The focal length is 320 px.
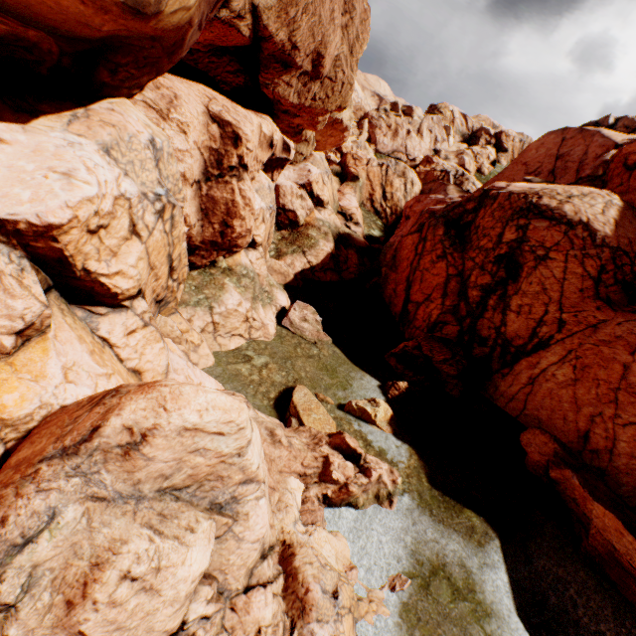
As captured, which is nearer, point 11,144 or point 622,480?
point 11,144

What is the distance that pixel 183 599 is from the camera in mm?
5527

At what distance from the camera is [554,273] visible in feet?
56.2

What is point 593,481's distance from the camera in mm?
12688

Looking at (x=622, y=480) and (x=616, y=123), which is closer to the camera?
(x=622, y=480)

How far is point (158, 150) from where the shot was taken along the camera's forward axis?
10.3 m

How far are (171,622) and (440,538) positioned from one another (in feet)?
31.0

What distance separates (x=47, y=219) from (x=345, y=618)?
1136cm

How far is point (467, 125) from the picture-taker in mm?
71000

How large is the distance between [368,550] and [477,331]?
13851mm

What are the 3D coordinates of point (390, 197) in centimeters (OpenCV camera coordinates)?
(977, -1637, 4312)

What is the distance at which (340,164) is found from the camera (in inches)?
1784

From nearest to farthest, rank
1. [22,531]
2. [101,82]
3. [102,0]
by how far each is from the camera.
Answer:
[22,531] → [102,0] → [101,82]

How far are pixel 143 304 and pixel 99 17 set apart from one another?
22.4ft

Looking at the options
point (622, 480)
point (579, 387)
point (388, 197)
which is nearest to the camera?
point (622, 480)

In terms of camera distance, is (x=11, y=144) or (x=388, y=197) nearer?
(x=11, y=144)

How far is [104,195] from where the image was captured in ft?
25.5

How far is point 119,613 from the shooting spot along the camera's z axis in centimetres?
491

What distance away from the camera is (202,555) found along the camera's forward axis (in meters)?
5.81

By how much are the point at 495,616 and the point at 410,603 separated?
102 inches

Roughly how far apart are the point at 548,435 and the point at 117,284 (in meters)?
17.6

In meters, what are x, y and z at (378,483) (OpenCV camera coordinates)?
(2.35, 6.46, 12.42)

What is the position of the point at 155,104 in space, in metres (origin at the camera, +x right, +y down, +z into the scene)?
(-5.90, -7.75, 11.55)
